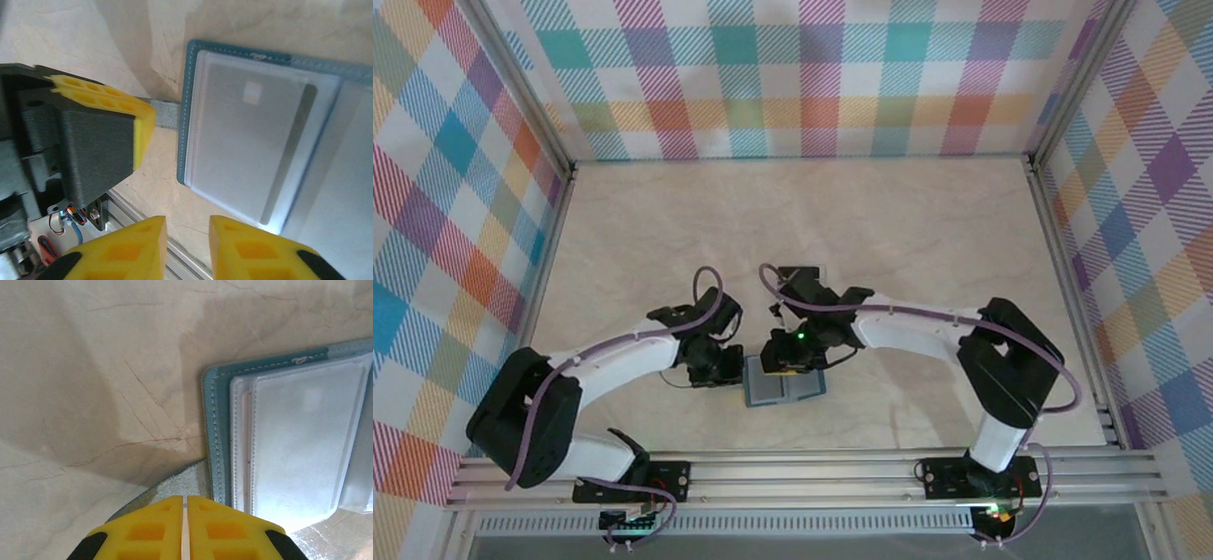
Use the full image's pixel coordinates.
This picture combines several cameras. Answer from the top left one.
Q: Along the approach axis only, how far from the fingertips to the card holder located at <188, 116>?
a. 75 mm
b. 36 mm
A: a
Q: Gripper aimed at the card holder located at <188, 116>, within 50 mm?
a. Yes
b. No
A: a
